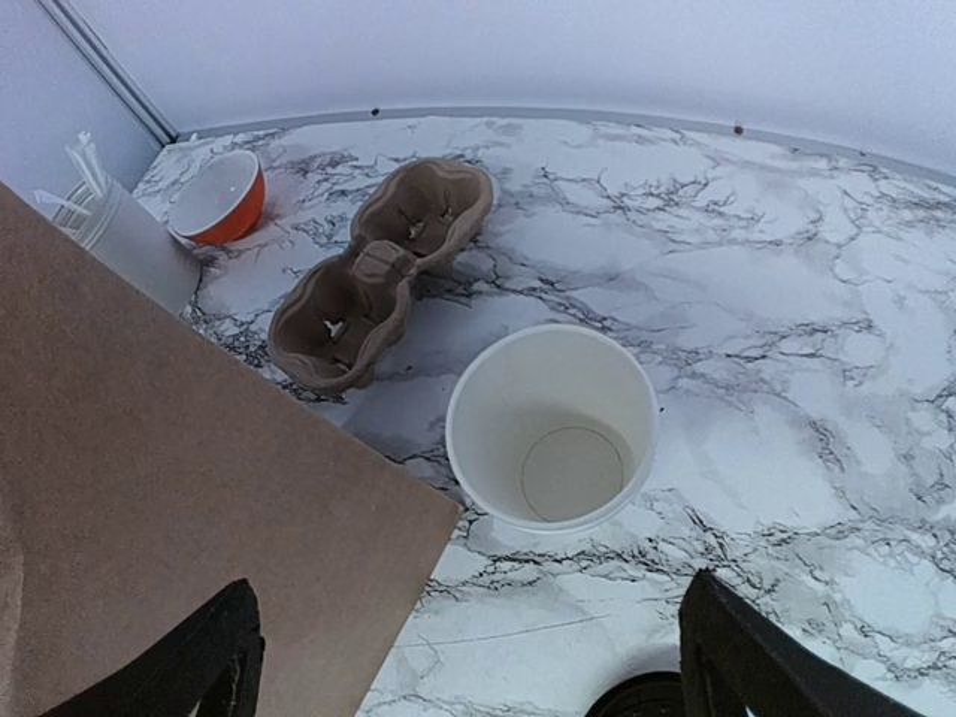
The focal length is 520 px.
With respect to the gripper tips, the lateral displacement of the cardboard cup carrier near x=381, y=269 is 6.1 cm to the left.
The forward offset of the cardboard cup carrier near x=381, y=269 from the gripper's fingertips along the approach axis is 29.8 cm.
